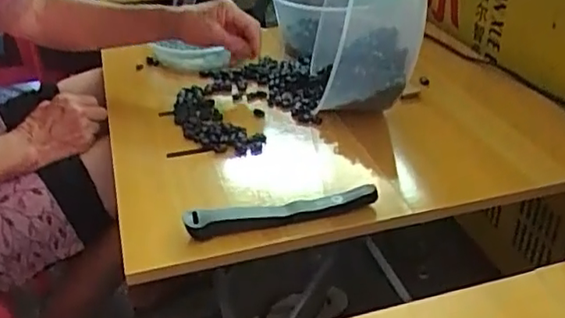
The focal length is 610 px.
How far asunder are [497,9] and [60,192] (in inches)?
29.25

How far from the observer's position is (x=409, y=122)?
0.839m

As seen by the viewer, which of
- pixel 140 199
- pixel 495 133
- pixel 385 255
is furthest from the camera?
pixel 385 255

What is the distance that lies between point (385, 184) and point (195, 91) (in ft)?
1.038

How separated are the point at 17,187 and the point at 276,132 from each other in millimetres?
341

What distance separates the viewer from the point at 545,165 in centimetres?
83.9

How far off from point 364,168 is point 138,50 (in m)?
0.432

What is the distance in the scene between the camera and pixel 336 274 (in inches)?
49.43

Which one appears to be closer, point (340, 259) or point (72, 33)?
point (72, 33)

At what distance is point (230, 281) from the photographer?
128.9cm

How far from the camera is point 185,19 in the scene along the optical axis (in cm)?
83.9

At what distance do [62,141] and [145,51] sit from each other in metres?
0.260

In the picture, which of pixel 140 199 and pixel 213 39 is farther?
pixel 213 39

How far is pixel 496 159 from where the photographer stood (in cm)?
84.9

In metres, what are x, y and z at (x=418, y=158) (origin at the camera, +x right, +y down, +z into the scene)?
(0.194, -0.001, 0.863)

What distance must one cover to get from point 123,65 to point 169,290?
0.502 metres

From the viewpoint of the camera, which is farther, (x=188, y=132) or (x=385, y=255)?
(x=385, y=255)

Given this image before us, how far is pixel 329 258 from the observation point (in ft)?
4.069

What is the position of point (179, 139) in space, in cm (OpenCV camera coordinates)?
(-13.3, -2.5, 78.1)

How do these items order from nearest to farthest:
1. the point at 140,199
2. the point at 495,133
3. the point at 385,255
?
the point at 140,199
the point at 495,133
the point at 385,255

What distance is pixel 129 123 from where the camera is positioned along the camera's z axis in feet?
2.752

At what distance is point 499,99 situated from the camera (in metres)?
0.803

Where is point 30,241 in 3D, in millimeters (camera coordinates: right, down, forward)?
(-321, 105, 773)
